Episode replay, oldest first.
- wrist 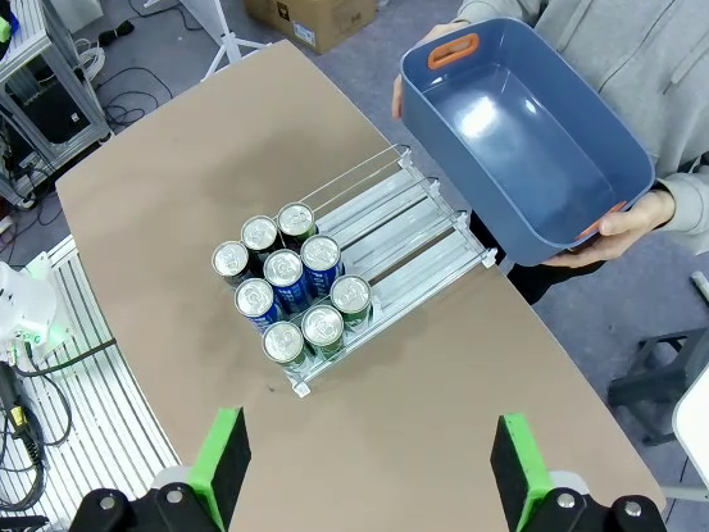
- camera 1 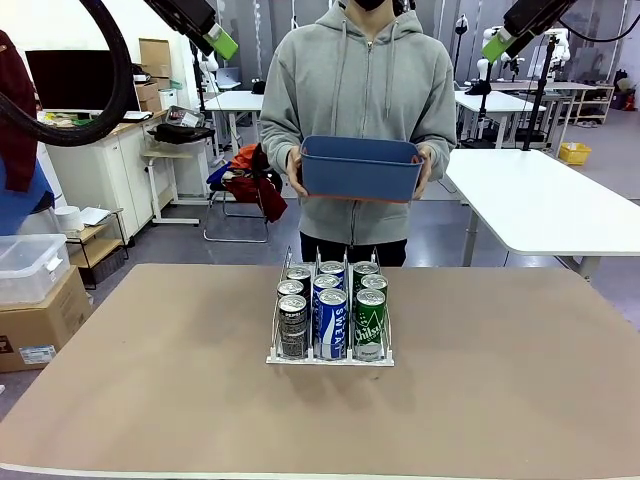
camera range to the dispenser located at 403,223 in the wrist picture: 76.0 centimetres
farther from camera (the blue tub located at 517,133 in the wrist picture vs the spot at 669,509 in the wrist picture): the spot at 669,509 in the wrist picture
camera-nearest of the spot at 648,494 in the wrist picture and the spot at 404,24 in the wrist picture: the spot at 648,494 in the wrist picture
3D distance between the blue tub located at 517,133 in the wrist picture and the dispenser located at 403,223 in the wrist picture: 26.4 centimetres
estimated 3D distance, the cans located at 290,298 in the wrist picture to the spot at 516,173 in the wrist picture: 33.1 centimetres
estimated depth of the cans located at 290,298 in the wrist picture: 60.7 centimetres
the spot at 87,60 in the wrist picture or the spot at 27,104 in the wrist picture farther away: the spot at 87,60 in the wrist picture
